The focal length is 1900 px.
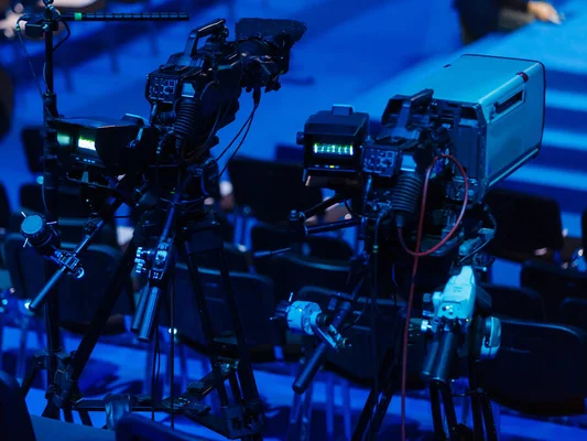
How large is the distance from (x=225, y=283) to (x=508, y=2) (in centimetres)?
905

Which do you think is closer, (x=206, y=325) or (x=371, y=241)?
(x=371, y=241)

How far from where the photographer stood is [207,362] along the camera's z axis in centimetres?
805

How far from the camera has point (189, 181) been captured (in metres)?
5.21

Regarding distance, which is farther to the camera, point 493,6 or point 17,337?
point 493,6

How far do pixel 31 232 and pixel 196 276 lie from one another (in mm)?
580

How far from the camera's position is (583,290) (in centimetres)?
720

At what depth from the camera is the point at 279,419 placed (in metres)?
7.52

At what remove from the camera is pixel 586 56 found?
12.8 meters

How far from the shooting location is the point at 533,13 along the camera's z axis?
14.3m

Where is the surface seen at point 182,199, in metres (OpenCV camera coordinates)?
(-0.31, -0.06, 5.28)

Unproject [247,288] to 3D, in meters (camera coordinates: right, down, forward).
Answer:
(-0.17, 0.25, 6.89)

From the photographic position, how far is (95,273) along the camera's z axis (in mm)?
7399

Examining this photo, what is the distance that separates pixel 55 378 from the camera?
19.0ft

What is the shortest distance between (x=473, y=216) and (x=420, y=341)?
44 centimetres

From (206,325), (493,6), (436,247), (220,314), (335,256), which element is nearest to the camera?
(436,247)

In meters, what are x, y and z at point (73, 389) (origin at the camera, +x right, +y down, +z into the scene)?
(-0.66, 0.51, 5.71)

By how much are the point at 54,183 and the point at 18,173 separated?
8024 millimetres

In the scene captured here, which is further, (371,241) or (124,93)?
(124,93)

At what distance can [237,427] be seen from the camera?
5695 mm

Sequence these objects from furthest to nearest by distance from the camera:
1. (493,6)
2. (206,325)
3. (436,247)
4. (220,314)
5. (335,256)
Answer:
(493,6)
(335,256)
(220,314)
(206,325)
(436,247)

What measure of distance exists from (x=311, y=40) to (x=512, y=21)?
2.86 meters

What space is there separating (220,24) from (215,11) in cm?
1103
